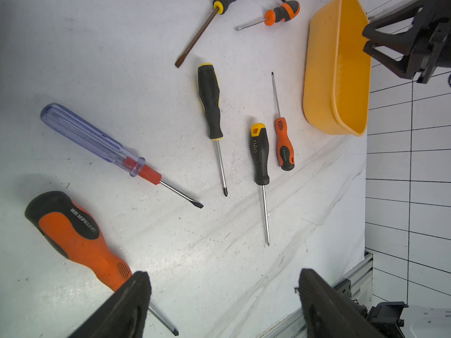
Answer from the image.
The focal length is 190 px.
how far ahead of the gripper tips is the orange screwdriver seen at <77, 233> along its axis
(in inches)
about 1.8 inches
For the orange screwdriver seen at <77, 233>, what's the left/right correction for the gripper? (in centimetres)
left: 10.7 centimetres
